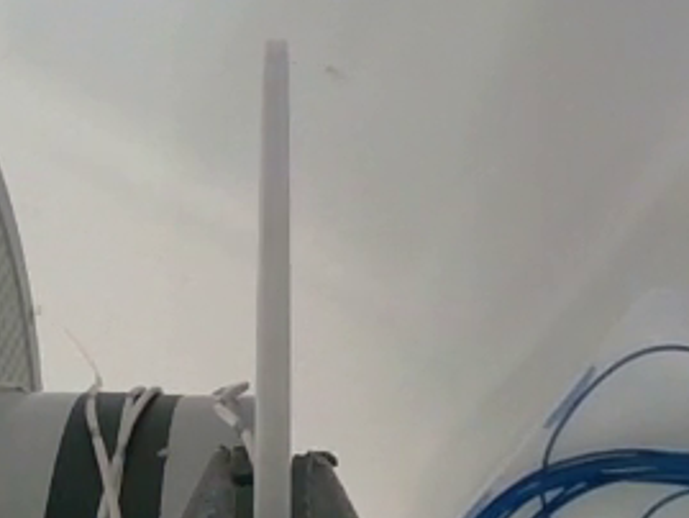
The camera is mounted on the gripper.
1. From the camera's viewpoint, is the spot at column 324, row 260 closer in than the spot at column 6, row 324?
no
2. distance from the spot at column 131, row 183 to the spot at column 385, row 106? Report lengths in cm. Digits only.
11.9
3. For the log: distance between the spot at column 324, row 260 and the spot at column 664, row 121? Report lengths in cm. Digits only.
15.3
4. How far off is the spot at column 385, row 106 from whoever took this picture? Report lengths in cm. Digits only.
49.4
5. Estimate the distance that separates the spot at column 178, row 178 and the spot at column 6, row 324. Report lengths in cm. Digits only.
28.5
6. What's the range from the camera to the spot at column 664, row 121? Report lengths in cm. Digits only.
47.3
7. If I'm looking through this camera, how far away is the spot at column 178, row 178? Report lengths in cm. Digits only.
49.8
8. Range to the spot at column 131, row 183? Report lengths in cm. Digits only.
50.0
